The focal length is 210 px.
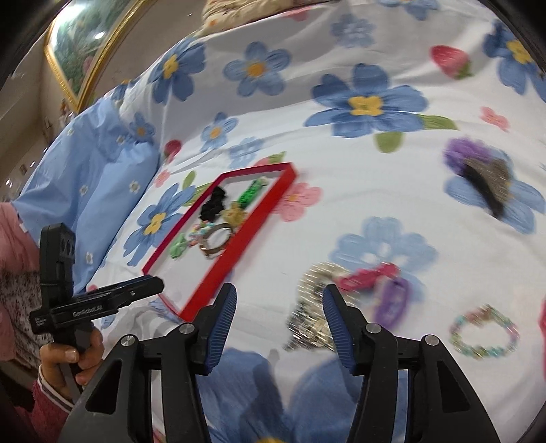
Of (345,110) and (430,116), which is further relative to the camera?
(345,110)

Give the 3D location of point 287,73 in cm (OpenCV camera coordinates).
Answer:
(2.6, -40.5, 41.7)

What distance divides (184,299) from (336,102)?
51.2cm

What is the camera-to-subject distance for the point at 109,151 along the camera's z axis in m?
0.662

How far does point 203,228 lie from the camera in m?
0.371

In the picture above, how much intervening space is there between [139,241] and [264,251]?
428mm

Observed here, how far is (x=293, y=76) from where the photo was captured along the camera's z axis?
1.373 ft

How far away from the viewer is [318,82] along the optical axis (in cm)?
41.2

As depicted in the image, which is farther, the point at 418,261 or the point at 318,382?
the point at 418,261

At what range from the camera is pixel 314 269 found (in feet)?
0.700

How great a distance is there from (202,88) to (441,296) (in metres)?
0.701

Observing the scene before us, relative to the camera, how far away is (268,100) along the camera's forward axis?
480 millimetres

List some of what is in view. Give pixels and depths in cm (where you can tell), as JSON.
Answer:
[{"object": "bead bracelet", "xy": [483, 332]}, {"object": "shallow red-rimmed tray", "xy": [239, 244], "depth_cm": 27.5}, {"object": "blue pillow", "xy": [88, 177]}]

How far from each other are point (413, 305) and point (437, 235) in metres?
0.082

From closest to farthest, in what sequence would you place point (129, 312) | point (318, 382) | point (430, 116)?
point (318, 382), point (129, 312), point (430, 116)

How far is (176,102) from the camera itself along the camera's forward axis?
21.05 inches

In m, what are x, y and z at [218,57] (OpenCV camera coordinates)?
(-0.161, -0.484, 0.409)

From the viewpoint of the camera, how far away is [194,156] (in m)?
0.601
